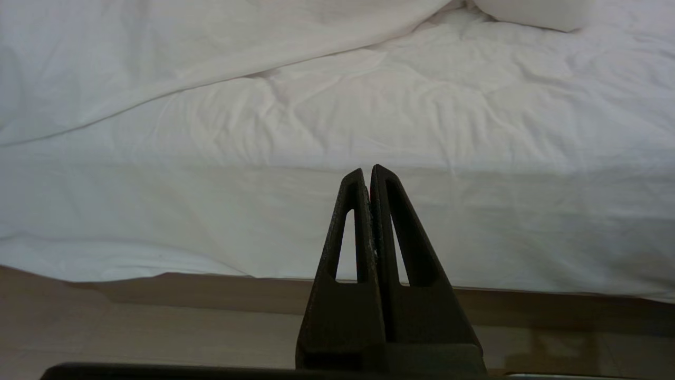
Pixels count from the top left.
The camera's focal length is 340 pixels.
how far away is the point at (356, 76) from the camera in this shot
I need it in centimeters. 50.9cm
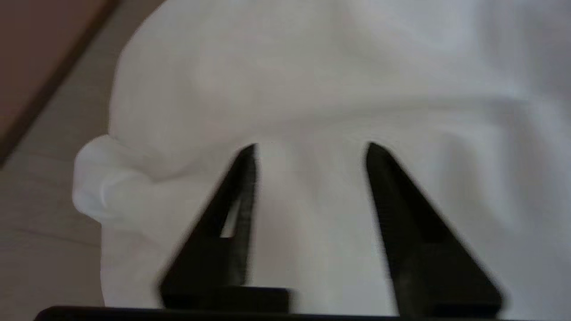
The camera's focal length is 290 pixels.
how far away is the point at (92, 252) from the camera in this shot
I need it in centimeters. 68.6cm
